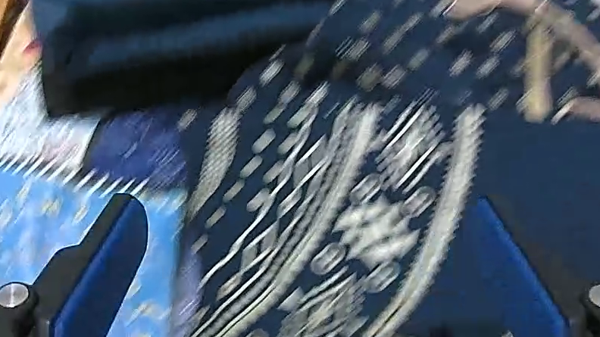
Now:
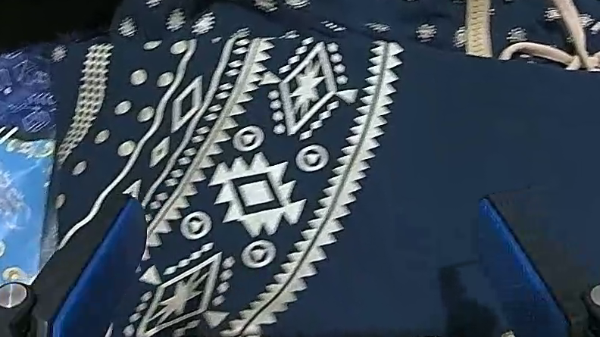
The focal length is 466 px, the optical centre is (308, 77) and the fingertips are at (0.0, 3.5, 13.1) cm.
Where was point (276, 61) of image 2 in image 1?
[383, 127]
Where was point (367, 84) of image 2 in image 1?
[457, 143]
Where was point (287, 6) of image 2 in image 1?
[387, 81]
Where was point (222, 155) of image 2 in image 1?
[344, 204]
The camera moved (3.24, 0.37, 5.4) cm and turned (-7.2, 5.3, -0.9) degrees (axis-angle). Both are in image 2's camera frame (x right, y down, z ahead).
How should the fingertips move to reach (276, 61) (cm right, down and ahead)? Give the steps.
Match in image 1: (383, 127)
Lens distortion: small
Without the rotation = (383, 127) rotated by (7.2, -5.3, 0.9) degrees = (339, 69)
Disparity in x = 339 - 276 = 63 px
Pixels from centre = 339 - 308 = 31 px
Depth = (focal length × move right - pixels from centre × move ahead) / disparity = (466 × 3.24 - 31 × 5.4) / 63 = (1509.84 - 167.4) / 63 = 1342.44 / 63 = 21.3 cm
Right of the camera = (x - centre x) × depth / focal length = (276 - 308) × 21.3 / 466 = -1.5 cm
Down from the camera = (y - centre y) × depth / focal length = (61 - 77) × 21.3 / 466 = -0.7 cm
From the fingertips = (right, down, depth) - fingertips = (-1.5, -0.7, 21.3) - (0.0, 3.5, 13.1) = (-1.5, -4.2, 8.2) cm
Would the fingertips close on that exact spot? no
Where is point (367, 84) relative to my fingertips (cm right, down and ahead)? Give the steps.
Match in image 1: (457, 143)
Lens distortion: too large to triangulate
Depth ≈ 21.1 cm
Right of the camera = (x - centre x) × depth / focal length = (367 - 308) × 21.1 / 466 = 2.7 cm
Down from the camera = (y - centre y) × depth / focal length = (84 - 77) × 21.1 / 466 = 0.3 cm
From the fingertips = (right, down, depth) - fingertips = (2.7, 0.3, 21.1) - (0.0, 3.5, 13.1) = (2.7, -3.2, 8.0) cm
Would the fingertips close on that exact spot? no
